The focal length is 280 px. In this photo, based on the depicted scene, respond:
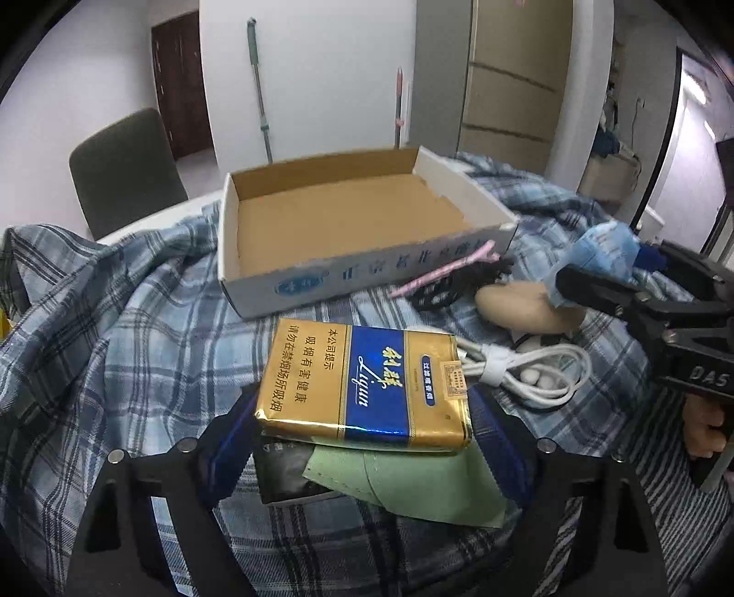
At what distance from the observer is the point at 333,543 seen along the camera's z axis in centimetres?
9.6

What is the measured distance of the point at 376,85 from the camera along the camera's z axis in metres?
1.01

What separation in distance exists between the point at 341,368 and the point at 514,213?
1.033ft

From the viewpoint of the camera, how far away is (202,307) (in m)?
0.20

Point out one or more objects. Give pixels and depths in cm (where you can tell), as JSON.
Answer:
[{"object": "white cable", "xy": [537, 373]}, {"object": "green cloth", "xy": [413, 482], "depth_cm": 10.3}, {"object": "open cardboard box", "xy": [347, 221], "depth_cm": 26.5}, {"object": "pink clip", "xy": [439, 274], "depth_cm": 19.1}]

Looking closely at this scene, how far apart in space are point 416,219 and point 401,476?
237mm

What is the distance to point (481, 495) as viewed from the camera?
0.321 feet

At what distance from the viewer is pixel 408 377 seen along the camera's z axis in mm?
117

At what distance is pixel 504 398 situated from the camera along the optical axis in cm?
15.2

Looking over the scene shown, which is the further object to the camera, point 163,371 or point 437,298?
point 437,298

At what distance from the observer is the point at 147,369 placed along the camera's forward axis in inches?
5.74

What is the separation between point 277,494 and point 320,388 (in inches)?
2.11

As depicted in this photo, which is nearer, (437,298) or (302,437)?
(302,437)

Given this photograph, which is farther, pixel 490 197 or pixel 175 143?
pixel 175 143

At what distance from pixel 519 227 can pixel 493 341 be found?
0.605 feet

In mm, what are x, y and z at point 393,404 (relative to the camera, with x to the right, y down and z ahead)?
(11, 37, 107)

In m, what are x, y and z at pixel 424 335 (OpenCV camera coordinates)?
(0.028, 0.012, 0.134)

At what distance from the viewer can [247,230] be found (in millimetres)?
253
